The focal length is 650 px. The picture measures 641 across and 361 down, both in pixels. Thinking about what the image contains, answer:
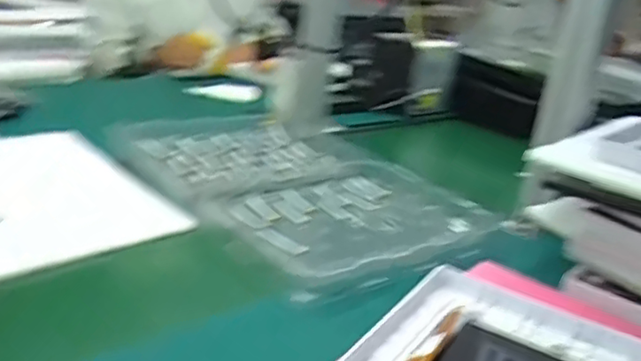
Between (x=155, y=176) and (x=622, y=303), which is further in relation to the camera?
(x=155, y=176)

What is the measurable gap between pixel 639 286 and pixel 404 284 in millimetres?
215

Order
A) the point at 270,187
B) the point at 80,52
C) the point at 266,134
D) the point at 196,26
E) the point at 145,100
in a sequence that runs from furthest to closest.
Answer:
the point at 196,26 > the point at 80,52 > the point at 145,100 > the point at 266,134 > the point at 270,187

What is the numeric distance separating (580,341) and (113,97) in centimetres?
87.4

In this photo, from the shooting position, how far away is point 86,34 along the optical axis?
126.4cm

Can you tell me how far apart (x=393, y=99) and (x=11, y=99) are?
0.676m

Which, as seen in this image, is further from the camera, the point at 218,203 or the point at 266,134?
the point at 266,134

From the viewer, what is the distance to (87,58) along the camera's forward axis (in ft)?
4.233

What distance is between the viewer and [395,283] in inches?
24.29

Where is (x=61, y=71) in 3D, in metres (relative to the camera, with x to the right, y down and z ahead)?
(-0.522, -0.220, 1.315)

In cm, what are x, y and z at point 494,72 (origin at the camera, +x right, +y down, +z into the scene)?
(37.2, -23.2, 139.5)

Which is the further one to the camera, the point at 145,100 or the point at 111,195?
the point at 145,100

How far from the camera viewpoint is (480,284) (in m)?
0.555

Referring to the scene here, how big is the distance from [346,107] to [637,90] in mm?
681

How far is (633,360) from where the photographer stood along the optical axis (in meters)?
0.496

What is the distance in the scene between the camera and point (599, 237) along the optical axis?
63.9cm

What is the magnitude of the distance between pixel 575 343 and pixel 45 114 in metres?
0.823

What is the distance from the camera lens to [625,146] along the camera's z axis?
61.6cm

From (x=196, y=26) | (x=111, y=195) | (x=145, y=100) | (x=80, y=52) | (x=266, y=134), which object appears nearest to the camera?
(x=111, y=195)

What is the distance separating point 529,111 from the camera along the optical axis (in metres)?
1.339

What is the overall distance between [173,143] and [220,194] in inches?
7.03

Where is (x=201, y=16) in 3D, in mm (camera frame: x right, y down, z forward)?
(-276, -381, 1515)

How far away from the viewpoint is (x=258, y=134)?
1015mm
